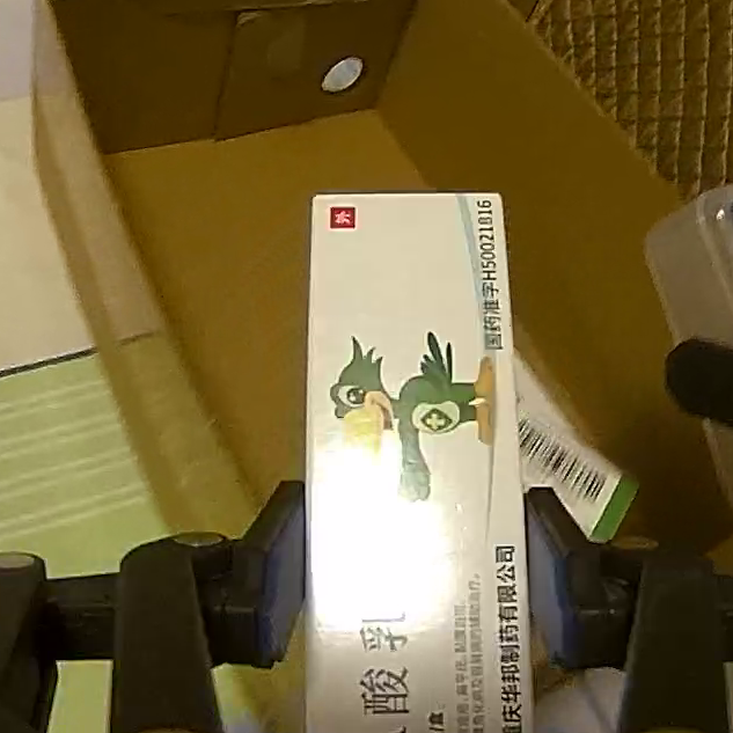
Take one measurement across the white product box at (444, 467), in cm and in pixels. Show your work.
Actual span ≈ 3.6 cm
Opposite edges: (308, 467), (520, 467)
Span in the image = 520 - 308 = 212 px
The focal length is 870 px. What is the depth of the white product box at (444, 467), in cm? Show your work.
Depth = focal length × actual span / span in the image = 870 × 3.6 / 212 = 14.8 cm
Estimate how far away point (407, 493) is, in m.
0.145
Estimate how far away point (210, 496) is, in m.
0.239
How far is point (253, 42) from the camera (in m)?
0.417
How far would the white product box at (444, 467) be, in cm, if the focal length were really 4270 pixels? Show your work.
Depth = focal length × actual span / span in the image = 4270 × 3.6 / 212 = 72.5 cm
